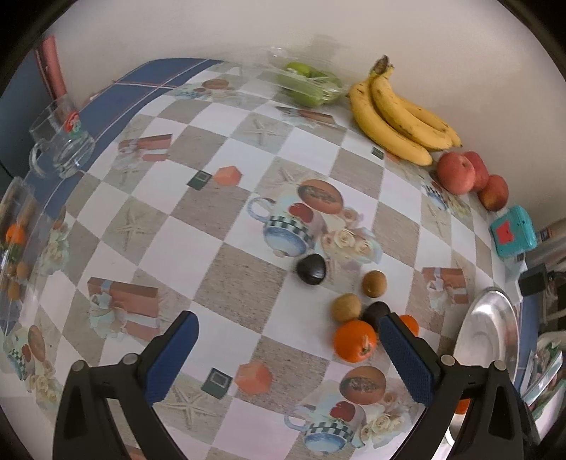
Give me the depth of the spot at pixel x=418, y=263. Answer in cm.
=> Roughly 22.1 centimetres from the viewpoint.
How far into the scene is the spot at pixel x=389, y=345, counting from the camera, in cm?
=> Its depth is about 9.2 centimetres.
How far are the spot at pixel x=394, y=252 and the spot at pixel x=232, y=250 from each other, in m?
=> I get 0.171 metres.
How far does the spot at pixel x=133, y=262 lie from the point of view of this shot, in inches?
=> About 6.8 inches.
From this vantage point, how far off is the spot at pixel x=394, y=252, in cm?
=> It's roughly 22.0 centimetres from the lens.
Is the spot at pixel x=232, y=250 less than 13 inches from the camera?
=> yes
